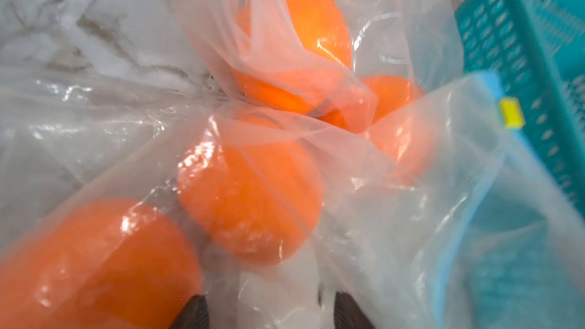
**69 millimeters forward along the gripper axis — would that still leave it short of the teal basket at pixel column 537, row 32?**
yes

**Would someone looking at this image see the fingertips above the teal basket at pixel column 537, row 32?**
No.

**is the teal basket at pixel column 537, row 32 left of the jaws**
no

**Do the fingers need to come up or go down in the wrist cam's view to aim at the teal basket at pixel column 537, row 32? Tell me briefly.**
Up, in its own frame.

